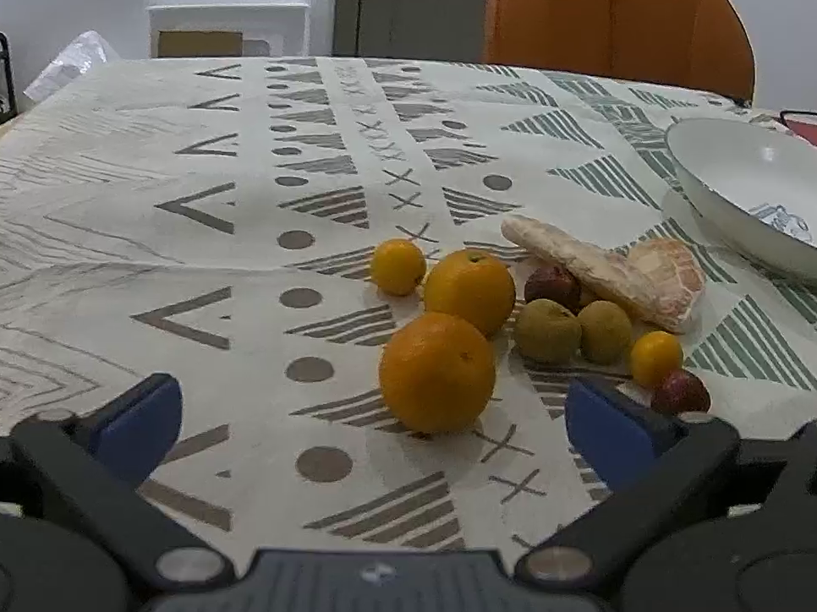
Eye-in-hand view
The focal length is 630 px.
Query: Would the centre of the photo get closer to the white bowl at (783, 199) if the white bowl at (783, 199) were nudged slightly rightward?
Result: no
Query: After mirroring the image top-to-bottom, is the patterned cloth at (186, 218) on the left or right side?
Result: left
